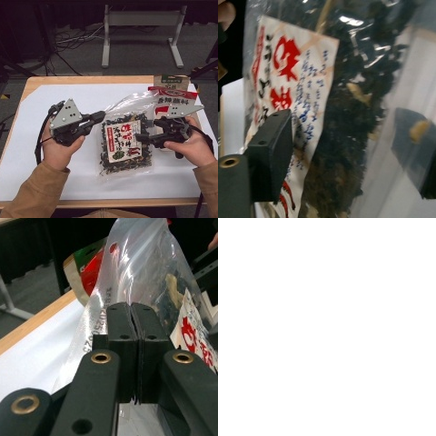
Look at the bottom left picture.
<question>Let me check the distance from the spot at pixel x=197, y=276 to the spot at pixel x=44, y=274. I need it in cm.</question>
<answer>~253.7 cm</answer>
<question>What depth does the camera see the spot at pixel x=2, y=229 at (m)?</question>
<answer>~1.282 m</answer>
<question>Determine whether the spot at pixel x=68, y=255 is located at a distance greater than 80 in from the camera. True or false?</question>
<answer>False</answer>
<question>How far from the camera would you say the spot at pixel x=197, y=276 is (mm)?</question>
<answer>~240 mm</answer>
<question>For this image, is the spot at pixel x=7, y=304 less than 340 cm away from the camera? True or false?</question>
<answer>True</answer>
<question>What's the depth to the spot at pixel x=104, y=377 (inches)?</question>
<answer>~2.7 in</answer>
